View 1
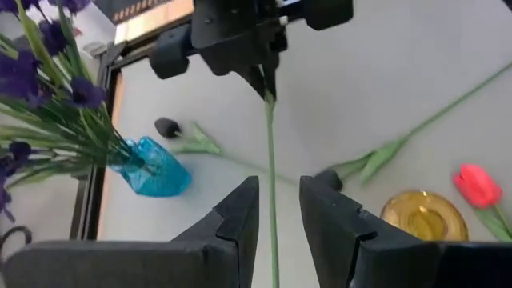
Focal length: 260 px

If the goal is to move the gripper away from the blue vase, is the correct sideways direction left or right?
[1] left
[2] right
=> [2] right
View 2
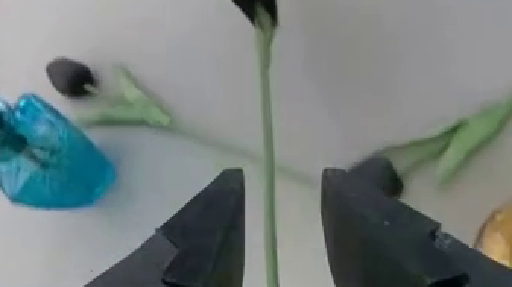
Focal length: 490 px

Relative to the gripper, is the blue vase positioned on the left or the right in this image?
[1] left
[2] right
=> [1] left
